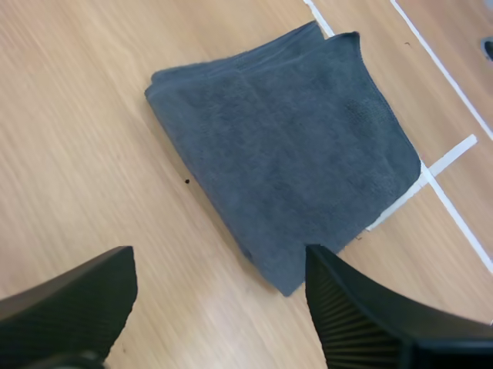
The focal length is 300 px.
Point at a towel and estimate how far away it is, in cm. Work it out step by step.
Pixel: (283, 127)
Opposite edges: (243, 53), (355, 236)
Size in the image = sqrt((355 - 243)**2 + (236 - 53)**2) = 215 px
Physical size ~ 17.2 cm
Depth = focal length * physical size / size in the image = 300 * 17.2 / 215 = 24.0 cm
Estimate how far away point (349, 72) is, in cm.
27.3
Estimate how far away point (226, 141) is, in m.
0.210
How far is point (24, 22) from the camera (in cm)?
20.3
